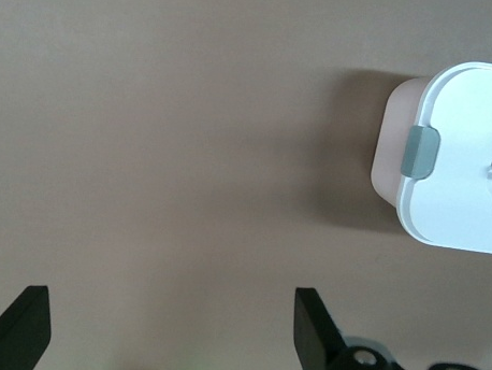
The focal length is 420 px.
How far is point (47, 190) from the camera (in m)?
0.651
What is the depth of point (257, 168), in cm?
66.6
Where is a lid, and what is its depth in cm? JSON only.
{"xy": [467, 196], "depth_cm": 53.3}
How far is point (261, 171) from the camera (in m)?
0.667
